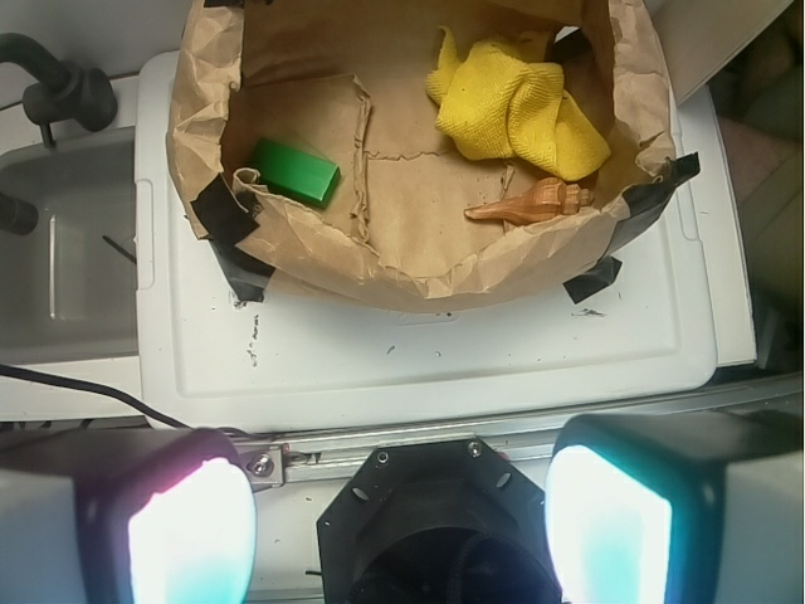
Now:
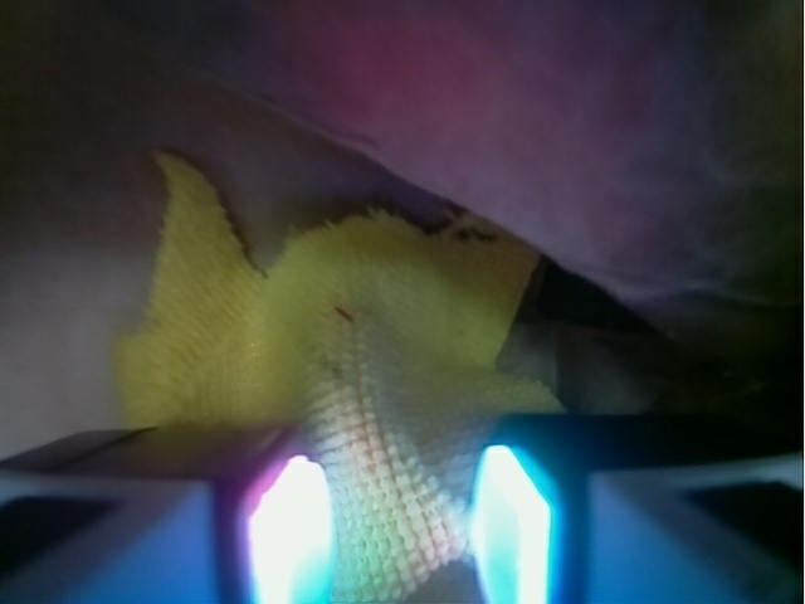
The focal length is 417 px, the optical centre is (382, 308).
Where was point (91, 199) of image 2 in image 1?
[416, 43]
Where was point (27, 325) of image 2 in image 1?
[395, 83]
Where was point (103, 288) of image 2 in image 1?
[417, 71]
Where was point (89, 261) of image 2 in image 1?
[413, 63]
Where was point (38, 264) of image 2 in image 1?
[398, 66]
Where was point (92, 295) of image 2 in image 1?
[414, 73]
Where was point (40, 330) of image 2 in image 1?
[399, 85]
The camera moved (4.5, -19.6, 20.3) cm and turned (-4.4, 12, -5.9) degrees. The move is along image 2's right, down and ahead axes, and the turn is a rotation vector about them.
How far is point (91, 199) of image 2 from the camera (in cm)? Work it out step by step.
Match in image 1: (416, 43)
Lens distortion: too large to triangulate
Depth ≈ 8.1 cm
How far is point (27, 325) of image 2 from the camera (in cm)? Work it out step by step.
Match in image 1: (395, 83)
Lens distortion: too large to triangulate
Depth ≈ 8.6 cm
